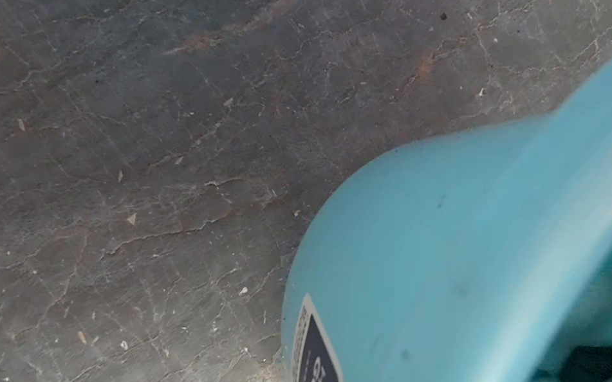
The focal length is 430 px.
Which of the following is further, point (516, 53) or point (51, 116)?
point (516, 53)

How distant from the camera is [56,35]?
0.892 feet

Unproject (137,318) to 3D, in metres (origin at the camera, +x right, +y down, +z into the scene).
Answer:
(-0.097, 0.071, 0.261)

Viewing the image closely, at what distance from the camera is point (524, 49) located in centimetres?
36.9

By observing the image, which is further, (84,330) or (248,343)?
(248,343)

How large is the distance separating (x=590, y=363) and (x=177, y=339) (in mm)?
219

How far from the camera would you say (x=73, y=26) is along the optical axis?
275mm

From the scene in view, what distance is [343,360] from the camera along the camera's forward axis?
8.8 cm

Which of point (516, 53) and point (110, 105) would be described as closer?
point (110, 105)

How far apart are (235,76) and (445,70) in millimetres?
165

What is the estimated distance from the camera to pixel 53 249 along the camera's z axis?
25.6 cm

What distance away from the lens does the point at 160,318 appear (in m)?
0.265

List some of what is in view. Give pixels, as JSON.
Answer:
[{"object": "dark label", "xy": [320, 377]}]

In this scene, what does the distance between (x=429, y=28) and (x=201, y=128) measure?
193 millimetres

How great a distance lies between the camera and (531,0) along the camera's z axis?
0.379 m

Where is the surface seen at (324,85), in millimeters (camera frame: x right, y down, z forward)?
(15, -69, 312)

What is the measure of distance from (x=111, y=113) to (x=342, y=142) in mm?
145

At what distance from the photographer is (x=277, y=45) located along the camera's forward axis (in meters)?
0.307
